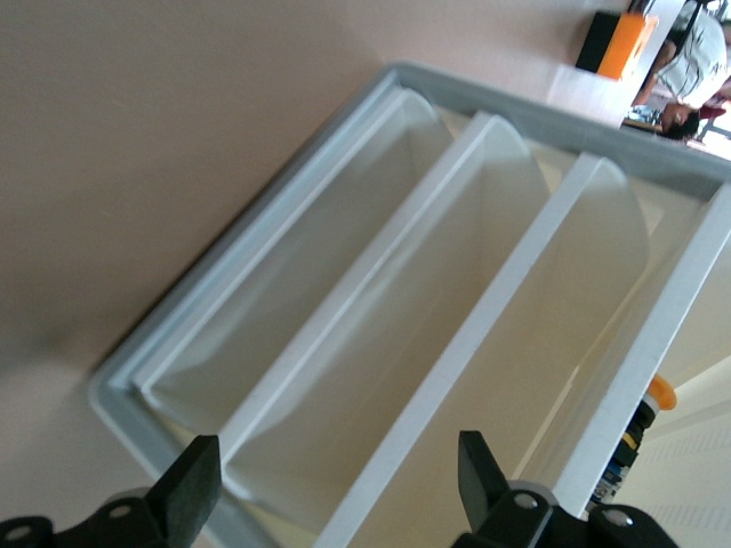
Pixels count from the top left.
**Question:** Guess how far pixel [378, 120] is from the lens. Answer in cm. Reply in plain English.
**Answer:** Pixel [378, 120] has a depth from the camera of 27.8 cm.

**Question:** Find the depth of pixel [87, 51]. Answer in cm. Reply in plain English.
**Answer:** In camera coordinates, pixel [87, 51] has a depth of 16.8 cm.

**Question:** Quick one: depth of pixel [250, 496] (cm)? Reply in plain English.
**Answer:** Along the camera's viewing axis, pixel [250, 496] is 20.8 cm out.

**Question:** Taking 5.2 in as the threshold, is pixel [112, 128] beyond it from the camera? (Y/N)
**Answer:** Y

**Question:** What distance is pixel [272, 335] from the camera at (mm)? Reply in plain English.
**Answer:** The estimated depth of pixel [272, 335] from the camera is 266 mm.

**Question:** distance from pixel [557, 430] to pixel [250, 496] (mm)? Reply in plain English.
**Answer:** The estimated distance from pixel [250, 496] to pixel [557, 430] is 142 mm.

